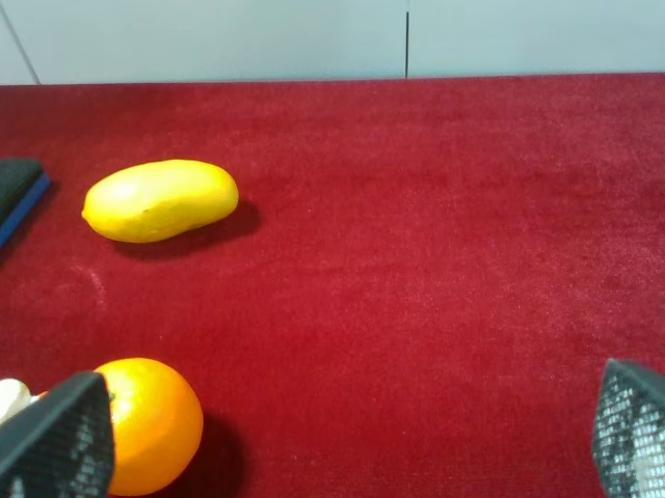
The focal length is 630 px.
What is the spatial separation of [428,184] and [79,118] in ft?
1.190

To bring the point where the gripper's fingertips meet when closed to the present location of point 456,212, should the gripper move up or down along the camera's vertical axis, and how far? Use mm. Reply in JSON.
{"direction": "up", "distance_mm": 61}

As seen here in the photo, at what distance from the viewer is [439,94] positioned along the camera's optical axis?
2.079 ft

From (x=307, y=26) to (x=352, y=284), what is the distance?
294 mm

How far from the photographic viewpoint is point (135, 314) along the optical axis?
1.571 ft

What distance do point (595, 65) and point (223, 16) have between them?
37.6cm

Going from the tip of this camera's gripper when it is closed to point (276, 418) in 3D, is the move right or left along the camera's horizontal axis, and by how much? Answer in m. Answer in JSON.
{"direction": "left", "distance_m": 0.040}

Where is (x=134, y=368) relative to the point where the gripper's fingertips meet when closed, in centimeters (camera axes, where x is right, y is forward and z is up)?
(-11.7, 24.5, -3.9)

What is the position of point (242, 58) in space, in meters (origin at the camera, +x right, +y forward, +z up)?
(-0.096, 0.663, 0.200)

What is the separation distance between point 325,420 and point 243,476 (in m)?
0.061

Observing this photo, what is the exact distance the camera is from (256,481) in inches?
15.30

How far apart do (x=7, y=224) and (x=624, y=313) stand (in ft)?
1.612

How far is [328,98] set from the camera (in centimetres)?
64.4

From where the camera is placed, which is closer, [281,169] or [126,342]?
[126,342]

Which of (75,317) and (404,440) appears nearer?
(404,440)

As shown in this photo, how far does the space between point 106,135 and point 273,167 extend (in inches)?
7.08

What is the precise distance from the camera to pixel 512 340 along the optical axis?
1.447 ft

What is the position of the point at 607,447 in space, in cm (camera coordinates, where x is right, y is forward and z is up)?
(5.3, 12.3, -3.8)

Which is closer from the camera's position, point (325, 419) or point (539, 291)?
point (325, 419)

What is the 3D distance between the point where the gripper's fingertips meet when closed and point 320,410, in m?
0.306

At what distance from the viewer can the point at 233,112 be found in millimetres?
638

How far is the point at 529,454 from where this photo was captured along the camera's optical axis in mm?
387

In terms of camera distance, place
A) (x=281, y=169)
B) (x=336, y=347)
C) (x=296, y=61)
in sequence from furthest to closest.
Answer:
(x=296, y=61) → (x=281, y=169) → (x=336, y=347)

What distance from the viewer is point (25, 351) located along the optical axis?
46.5 centimetres

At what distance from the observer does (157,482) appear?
1.183ft

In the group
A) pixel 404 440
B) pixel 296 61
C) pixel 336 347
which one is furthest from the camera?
pixel 296 61

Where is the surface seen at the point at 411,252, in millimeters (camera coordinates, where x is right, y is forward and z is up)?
(61, 500, -2)
